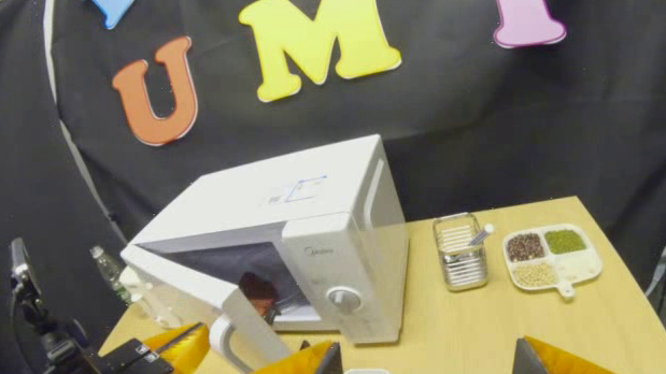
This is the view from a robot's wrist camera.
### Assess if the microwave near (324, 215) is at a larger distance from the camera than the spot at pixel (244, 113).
no

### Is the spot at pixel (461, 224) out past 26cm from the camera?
yes

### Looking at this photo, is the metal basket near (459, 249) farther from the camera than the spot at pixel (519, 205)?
no

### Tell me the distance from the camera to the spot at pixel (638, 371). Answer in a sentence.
Its depth is about 24.0cm.

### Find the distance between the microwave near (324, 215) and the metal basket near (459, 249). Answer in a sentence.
I get 26.4cm.

